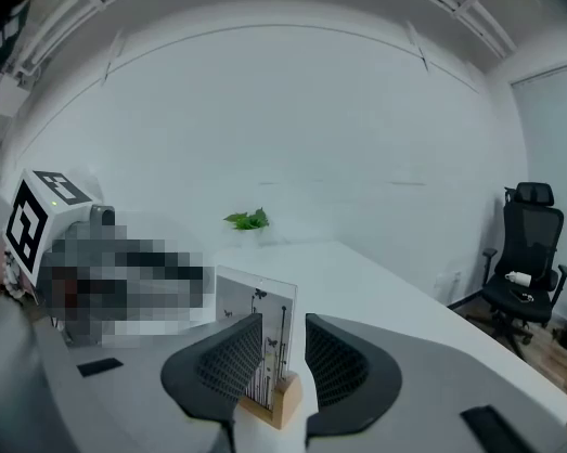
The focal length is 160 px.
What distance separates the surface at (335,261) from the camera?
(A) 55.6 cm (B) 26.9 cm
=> A
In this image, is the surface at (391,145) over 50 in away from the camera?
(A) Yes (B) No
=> B
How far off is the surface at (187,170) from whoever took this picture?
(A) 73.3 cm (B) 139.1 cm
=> A
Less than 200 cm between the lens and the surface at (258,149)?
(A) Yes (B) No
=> A
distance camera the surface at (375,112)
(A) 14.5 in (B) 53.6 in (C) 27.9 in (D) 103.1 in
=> C
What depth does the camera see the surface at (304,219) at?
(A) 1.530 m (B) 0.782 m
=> B
